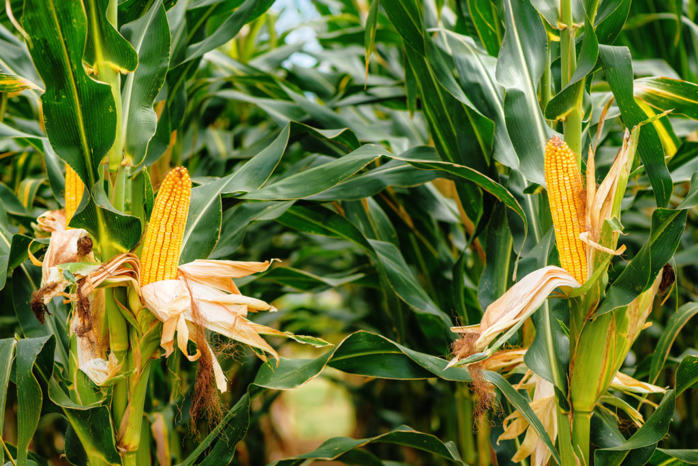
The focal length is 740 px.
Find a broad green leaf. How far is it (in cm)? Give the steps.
Position in the image: (635, 117)
Edge pixels: (607, 46), (667, 202)
Apparent span = √((667 − 607)² + (202 − 46)²) = 167 px
Actual span ≈ 20.0 cm
Depth = focal length × actual span ÷ apparent span = 740 × 20.0 ÷ 167 = 88.6 cm
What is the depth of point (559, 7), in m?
0.933
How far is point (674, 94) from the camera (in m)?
1.007
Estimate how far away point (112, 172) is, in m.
0.910
